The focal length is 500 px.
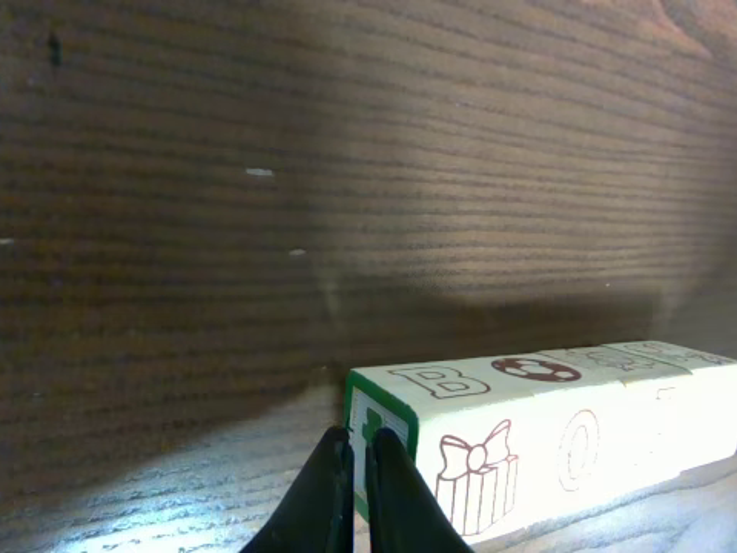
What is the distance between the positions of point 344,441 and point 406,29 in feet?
0.29

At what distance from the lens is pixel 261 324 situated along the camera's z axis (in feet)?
0.34

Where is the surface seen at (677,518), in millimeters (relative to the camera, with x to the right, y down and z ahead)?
(127, 99, 203)

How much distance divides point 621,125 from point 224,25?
0.400 feet

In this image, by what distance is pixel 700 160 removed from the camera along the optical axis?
0.18 meters

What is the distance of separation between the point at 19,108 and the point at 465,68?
0.307 feet

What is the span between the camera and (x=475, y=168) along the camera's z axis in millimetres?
127

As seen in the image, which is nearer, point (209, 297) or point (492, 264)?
point (209, 297)

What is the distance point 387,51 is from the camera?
11.0 centimetres

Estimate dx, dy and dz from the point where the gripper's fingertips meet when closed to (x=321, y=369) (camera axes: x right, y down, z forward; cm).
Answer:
(-0.8, -1.3, 1.6)

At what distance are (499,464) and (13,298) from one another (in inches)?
3.64

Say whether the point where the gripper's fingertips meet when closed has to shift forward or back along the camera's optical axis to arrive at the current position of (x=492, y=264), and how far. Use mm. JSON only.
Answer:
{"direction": "forward", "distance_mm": 39}

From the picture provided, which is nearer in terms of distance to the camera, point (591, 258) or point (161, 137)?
point (161, 137)

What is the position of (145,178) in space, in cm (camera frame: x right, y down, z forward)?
(-4.0, -1.7, 8.8)

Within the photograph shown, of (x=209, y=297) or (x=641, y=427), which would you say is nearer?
(x=209, y=297)

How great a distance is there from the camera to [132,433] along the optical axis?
0.09m

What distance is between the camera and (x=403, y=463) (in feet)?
0.25

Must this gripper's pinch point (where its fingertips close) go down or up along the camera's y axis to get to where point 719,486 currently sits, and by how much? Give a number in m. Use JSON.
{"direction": "down", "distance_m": 0.059}

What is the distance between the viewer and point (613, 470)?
115 mm

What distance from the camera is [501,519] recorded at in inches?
4.01

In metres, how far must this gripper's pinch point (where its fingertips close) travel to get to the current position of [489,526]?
0.03

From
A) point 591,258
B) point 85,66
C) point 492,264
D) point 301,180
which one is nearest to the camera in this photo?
point 85,66

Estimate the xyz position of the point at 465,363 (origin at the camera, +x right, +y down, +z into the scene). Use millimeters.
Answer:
(24, 21, 123)

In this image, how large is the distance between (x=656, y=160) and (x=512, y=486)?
0.404 feet

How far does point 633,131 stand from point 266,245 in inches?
4.93

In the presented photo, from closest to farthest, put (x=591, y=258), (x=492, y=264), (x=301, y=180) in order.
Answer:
(x=301, y=180), (x=492, y=264), (x=591, y=258)

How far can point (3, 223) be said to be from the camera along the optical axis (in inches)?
3.08
